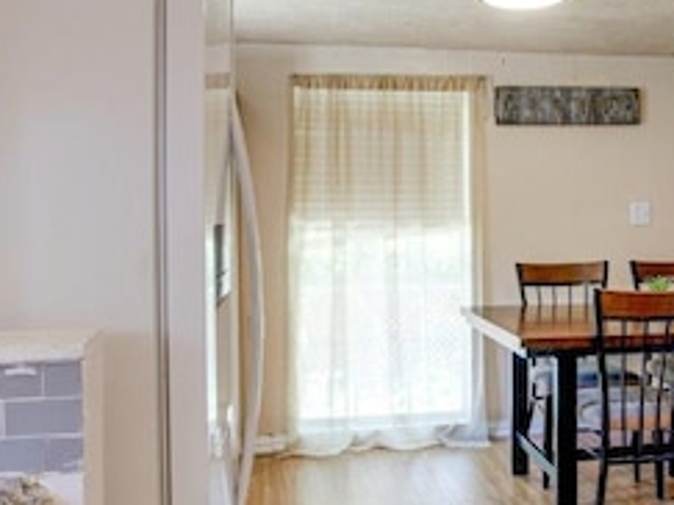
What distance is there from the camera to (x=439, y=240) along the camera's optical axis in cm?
464

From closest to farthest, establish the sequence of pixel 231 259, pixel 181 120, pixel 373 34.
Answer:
pixel 181 120
pixel 231 259
pixel 373 34

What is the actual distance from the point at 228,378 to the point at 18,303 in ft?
1.47

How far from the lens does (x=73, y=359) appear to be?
51.8 inches

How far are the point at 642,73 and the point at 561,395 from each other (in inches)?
89.6

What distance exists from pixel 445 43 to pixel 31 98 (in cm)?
329

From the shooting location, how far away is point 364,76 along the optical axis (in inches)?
180

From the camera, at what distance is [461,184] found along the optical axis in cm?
462

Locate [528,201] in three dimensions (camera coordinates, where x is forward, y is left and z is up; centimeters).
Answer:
(470, -106, 28)

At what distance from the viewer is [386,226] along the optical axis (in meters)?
4.62

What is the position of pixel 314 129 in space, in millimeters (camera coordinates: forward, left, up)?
(4591, 89, 647)

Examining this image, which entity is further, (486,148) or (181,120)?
(486,148)

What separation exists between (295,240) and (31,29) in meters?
3.17

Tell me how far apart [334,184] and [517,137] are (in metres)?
1.03

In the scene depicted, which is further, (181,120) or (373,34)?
(373,34)

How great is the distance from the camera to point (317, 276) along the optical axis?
15.2 feet

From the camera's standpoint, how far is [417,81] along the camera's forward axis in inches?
179

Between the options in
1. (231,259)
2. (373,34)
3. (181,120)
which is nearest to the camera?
(181,120)

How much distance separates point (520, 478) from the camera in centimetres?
401

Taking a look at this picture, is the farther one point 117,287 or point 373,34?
point 373,34

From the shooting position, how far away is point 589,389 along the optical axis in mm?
3911

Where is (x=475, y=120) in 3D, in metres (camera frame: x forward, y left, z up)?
(4.59, -0.75, 0.71)

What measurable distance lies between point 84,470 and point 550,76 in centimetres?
386
